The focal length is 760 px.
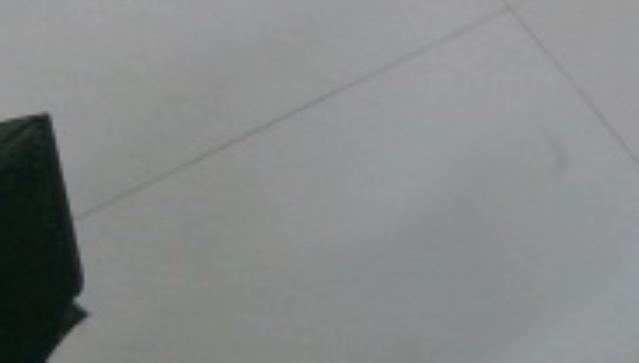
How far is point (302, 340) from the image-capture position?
0.18 metres

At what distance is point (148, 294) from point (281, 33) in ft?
0.27

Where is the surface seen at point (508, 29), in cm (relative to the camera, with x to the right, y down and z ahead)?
(5.6, -4.5, 22.2)

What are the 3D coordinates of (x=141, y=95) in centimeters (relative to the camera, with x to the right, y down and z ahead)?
(-4.6, -2.2, 20.6)

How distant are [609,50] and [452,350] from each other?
106 mm

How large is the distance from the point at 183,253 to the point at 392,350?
5.6 cm

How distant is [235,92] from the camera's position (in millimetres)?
208

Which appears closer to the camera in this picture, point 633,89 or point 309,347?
point 309,347

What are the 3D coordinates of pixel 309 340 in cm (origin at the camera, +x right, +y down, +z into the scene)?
(-0.2, 3.7, 17.7)

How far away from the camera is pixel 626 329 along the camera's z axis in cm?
18.1

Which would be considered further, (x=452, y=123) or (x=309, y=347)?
(x=452, y=123)

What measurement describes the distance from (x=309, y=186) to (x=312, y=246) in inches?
0.64

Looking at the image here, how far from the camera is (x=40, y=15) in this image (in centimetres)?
21.7

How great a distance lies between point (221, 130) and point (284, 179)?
2.2 cm

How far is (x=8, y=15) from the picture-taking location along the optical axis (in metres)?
0.22

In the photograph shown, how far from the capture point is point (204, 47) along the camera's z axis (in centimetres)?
21.4

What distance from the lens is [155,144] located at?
20.0 centimetres

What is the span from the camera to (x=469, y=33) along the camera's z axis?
0.22 m

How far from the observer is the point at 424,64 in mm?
215
